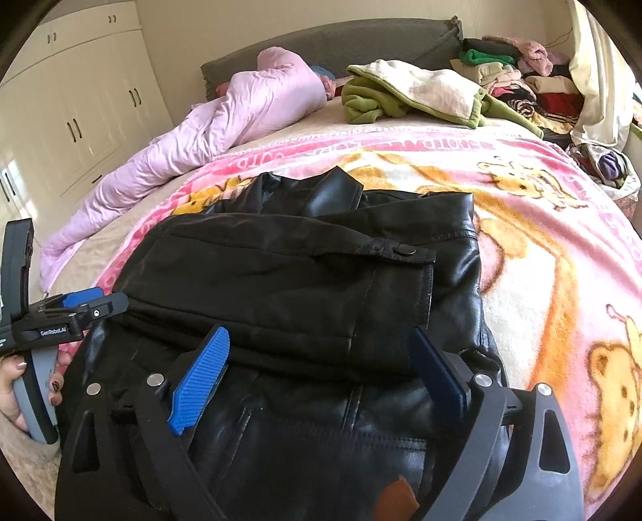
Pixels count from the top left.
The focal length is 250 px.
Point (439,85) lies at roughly 56.5 centimeters from the camera.
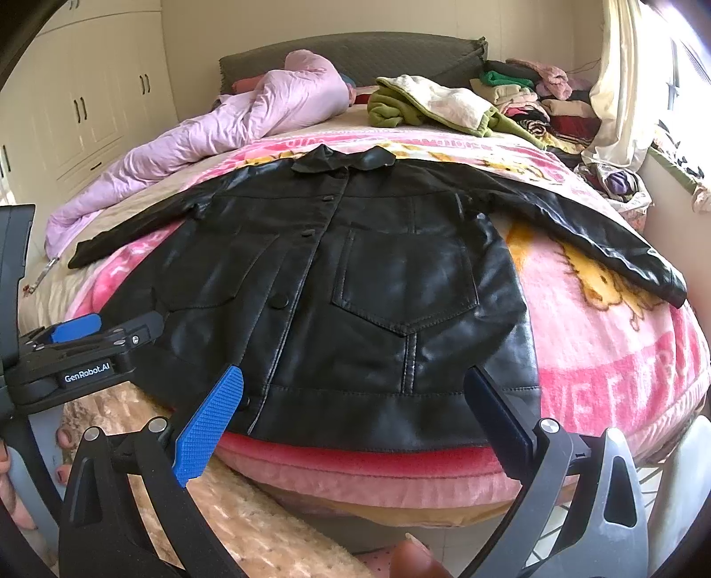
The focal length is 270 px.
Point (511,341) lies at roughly 18.5 centimeters from the camera.
